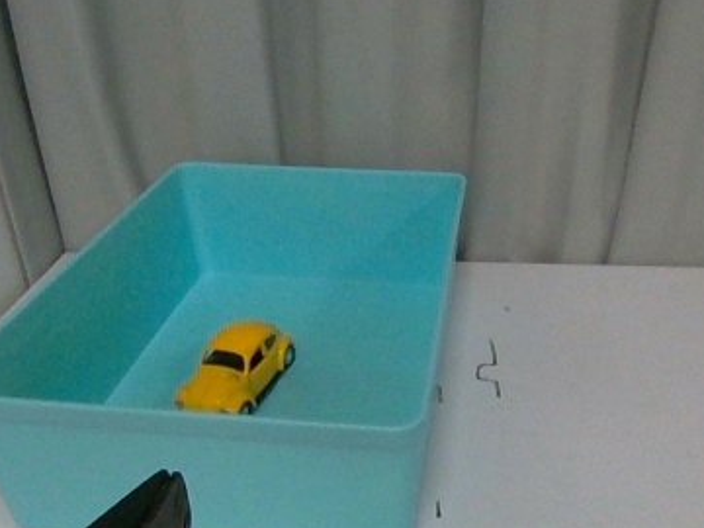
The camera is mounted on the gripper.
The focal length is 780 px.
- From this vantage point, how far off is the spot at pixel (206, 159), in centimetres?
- 64 centimetres
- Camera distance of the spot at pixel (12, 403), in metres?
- 0.37 metres
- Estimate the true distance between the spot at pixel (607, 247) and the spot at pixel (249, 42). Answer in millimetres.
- 327 millimetres
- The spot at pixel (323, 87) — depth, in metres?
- 0.61 metres
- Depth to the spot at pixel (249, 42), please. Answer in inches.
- 23 inches
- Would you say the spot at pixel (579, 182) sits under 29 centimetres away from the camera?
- No
